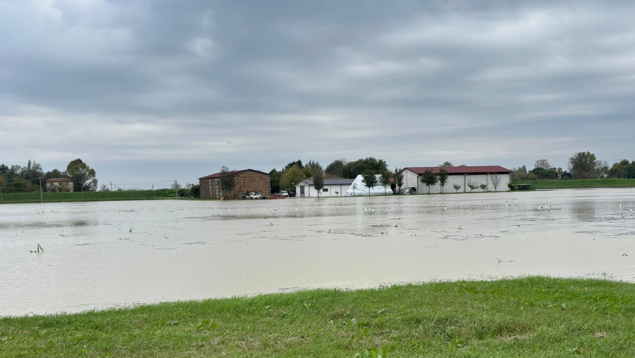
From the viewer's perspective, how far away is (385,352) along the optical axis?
501 cm

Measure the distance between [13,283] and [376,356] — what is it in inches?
400

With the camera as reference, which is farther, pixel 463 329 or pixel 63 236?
pixel 63 236

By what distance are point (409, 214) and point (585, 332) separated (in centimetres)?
2853

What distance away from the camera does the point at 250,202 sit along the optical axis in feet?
237

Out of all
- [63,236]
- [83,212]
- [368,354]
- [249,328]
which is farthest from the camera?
[83,212]

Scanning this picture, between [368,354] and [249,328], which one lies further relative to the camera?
[249,328]

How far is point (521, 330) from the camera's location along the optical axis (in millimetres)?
5690

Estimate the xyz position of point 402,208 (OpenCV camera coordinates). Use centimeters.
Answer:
(722, 249, 4286)

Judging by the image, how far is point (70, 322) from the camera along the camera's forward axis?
6991 mm

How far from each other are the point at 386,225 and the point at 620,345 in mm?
19986

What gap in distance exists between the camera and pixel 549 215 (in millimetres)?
28456

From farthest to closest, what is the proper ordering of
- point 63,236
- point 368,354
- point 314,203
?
point 314,203 > point 63,236 > point 368,354

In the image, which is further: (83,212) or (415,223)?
(83,212)

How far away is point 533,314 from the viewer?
6.27 meters

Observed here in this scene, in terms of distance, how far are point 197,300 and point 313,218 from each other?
23.4 metres

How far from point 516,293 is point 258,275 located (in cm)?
611

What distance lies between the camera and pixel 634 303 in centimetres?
666

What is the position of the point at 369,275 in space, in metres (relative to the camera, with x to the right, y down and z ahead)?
(1.16, 2.16, 11.31)

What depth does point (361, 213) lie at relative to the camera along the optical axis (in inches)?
1424

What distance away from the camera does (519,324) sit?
5.83 metres

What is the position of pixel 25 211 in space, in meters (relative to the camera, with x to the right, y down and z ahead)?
(-30.79, 3.47, 53.49)

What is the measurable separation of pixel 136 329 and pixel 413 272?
6.84 metres
